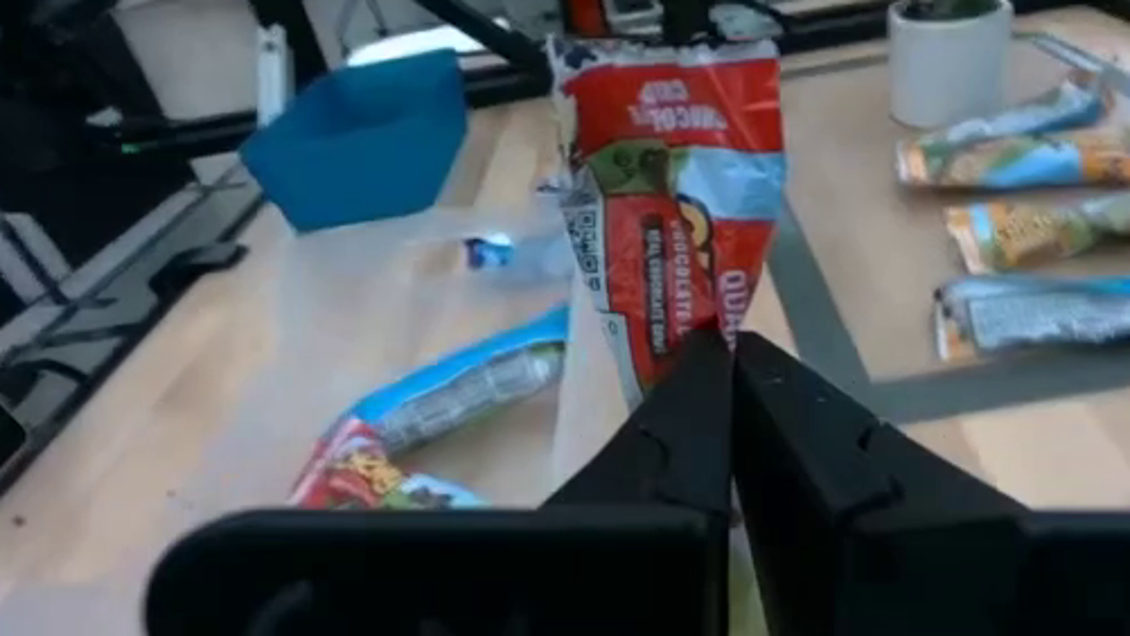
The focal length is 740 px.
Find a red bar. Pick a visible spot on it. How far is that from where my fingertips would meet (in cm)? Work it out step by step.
Where the fingertips would meet: at (729, 360), depth: about 10.9 cm
Red bar: at (671, 183), depth: about 10.0 cm
Ahead = object depth - fingertip depth = 10.0 - 10.9 = -0.9 cm
Right of the fingertips: about -0.9 cm
Down from the fingertips: about -2.6 cm
Distance = sqrt(ahead^2 + right^2 + down^2) = sqrt((-0.9)^2 + (-0.9)^2 + (-2.6)^2) = 2.9 cm
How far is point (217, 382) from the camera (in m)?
0.380
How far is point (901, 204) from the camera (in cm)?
41.8
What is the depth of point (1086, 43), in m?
0.572
